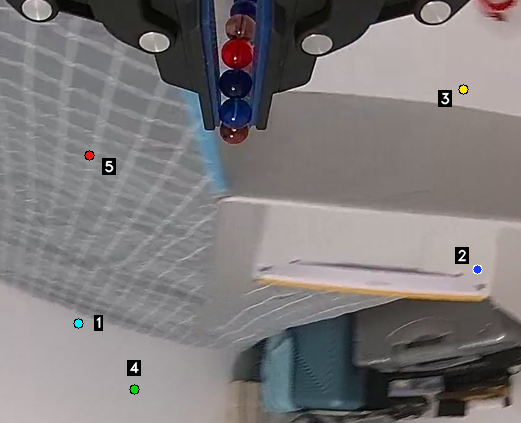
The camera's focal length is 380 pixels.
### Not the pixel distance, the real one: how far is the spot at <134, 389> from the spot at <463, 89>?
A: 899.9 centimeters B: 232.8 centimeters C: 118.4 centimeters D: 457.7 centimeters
C

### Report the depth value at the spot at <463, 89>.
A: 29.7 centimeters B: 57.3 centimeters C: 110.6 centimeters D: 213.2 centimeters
A

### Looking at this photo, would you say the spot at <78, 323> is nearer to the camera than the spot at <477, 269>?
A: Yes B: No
B

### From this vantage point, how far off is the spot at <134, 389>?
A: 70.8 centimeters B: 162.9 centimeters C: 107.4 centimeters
C

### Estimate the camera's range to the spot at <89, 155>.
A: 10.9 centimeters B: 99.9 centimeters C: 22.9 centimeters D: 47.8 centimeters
D

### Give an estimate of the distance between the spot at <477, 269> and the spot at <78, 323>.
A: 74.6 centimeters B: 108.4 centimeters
B

